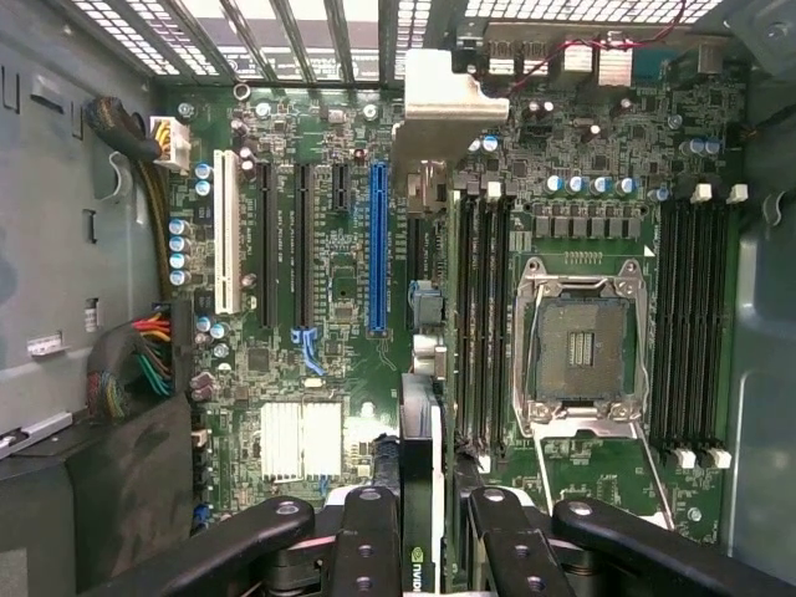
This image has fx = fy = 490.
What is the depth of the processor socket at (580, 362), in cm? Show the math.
Actual size ≈ 8.0 cm
Edge pixels: (580, 275), (580, 417)
Apparent size = 417 − 275 = 142 px
Depth = focal length × actual size ÷ apparent size = 490 × 8.0 ÷ 142 = 27.6 cm
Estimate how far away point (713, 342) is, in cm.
27.8
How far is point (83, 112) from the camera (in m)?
0.204
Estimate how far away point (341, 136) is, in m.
0.268
